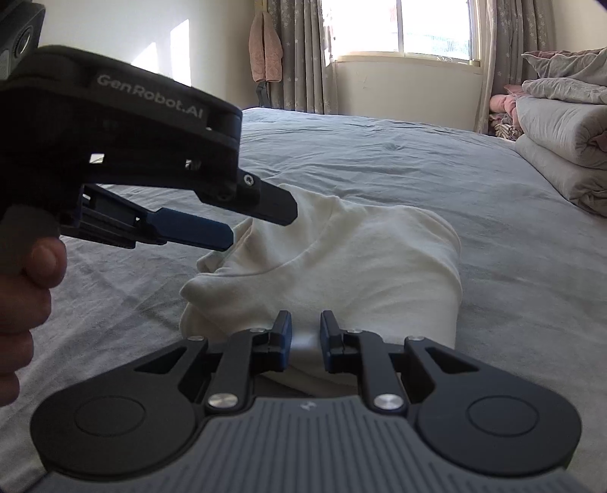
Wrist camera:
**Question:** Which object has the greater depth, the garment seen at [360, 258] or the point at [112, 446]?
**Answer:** garment seen at [360, 258]

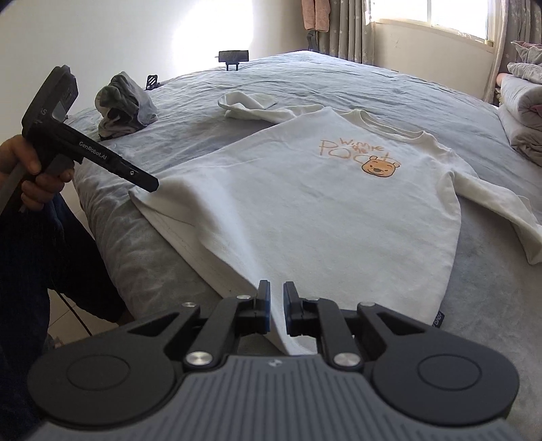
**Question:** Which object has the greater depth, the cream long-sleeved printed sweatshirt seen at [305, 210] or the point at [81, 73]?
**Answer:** point at [81, 73]

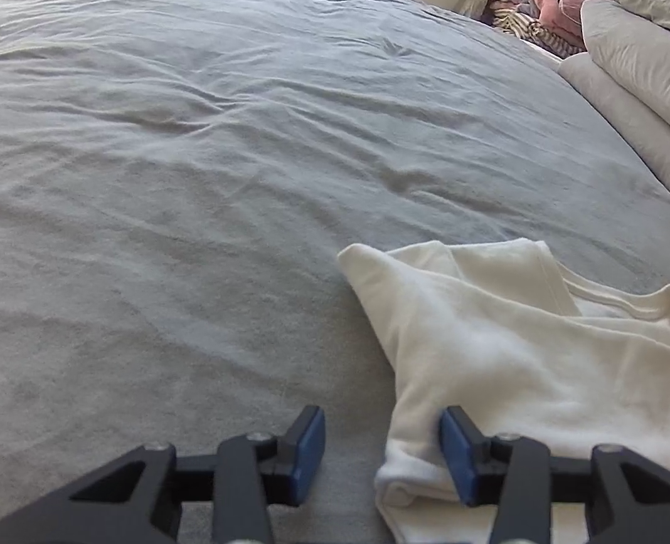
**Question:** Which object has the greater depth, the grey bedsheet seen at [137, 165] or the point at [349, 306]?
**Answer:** grey bedsheet seen at [137, 165]

